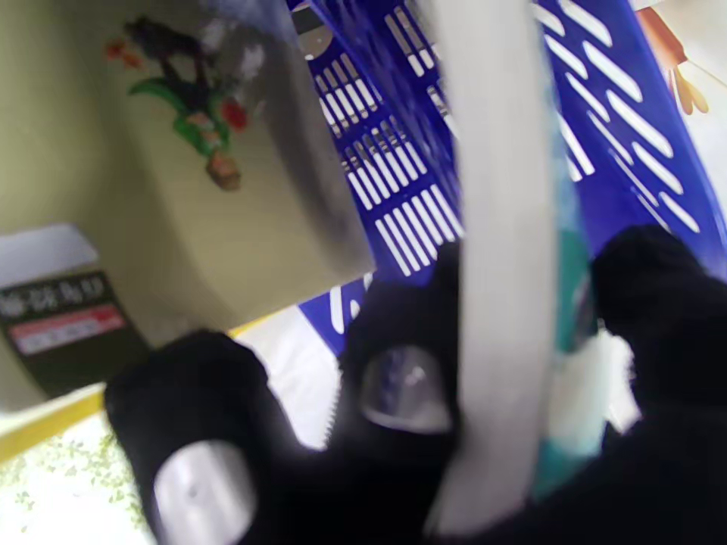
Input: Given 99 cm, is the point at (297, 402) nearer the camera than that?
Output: yes
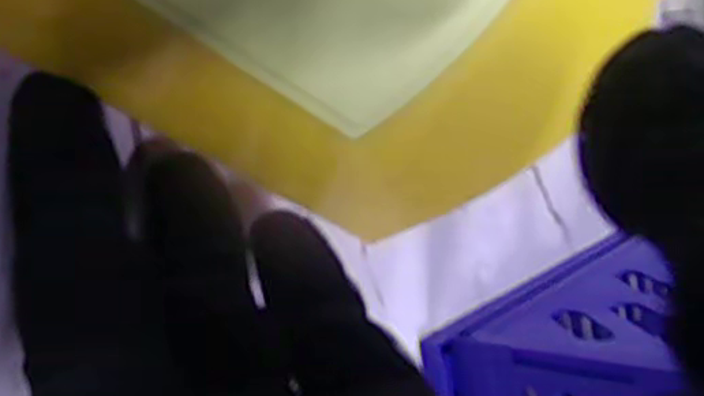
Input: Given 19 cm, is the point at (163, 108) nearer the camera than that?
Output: yes
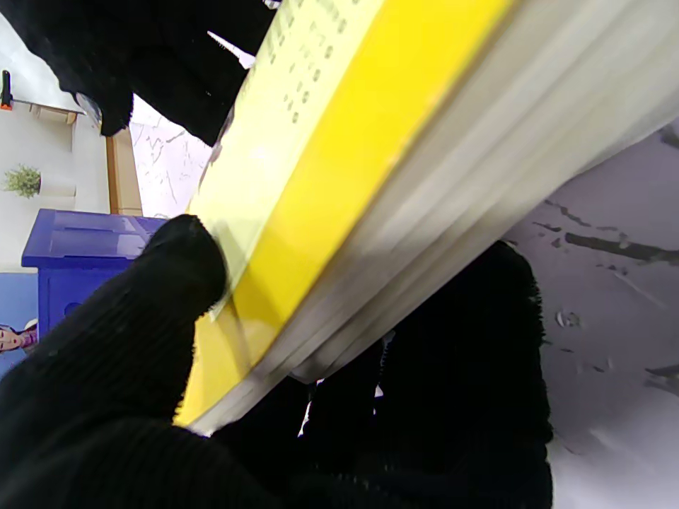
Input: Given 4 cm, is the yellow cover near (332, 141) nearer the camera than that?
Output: no
